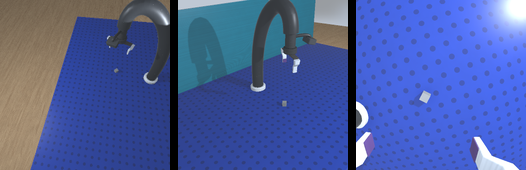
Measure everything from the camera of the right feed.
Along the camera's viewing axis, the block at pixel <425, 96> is 12.4 in out.
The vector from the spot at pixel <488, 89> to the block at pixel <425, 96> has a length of 6.7 in.
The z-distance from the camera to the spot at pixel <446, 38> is 12.0 in.
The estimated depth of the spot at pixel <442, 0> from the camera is 11.2 in.
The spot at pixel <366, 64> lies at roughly 12.4 in from the camera.
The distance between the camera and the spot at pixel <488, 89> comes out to 13.1 in.
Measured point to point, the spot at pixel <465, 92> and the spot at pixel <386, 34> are 10.2 in apart.
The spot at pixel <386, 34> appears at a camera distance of 11.8 in.
